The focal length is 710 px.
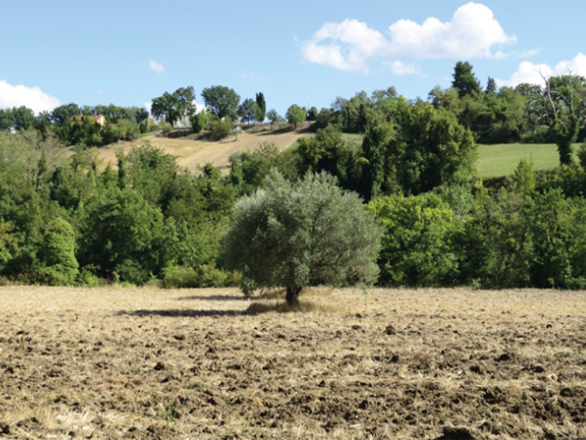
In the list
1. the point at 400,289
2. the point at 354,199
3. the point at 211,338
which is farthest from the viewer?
the point at 400,289

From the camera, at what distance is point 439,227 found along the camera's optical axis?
4299cm

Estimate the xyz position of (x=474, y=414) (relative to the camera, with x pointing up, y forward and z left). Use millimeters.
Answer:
(-2829, 10250, -2651)

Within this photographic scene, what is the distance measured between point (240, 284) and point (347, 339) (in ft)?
29.5

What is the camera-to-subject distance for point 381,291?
38.6 meters

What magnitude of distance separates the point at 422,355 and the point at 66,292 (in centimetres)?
3007

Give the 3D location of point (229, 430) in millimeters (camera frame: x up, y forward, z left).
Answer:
(-2965, 10009, 889)

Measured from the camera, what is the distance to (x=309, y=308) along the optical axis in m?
26.3

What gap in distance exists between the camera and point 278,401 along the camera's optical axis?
37.3 ft

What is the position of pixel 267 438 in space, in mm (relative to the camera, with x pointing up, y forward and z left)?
(-2961, 9617, 350)

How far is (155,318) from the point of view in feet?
80.2

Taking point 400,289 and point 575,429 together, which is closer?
point 575,429

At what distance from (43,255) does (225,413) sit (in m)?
40.0

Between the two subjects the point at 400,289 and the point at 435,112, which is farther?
the point at 435,112

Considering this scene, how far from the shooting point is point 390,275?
43397mm

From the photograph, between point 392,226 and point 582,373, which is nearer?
point 582,373

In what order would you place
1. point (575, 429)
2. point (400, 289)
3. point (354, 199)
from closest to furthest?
point (575, 429) → point (354, 199) → point (400, 289)

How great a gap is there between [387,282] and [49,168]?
157ft

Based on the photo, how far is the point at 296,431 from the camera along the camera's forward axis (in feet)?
32.3

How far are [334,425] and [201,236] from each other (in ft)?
139

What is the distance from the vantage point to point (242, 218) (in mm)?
25647

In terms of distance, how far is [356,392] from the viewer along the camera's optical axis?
1176 centimetres

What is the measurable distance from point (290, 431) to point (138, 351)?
24.3 feet
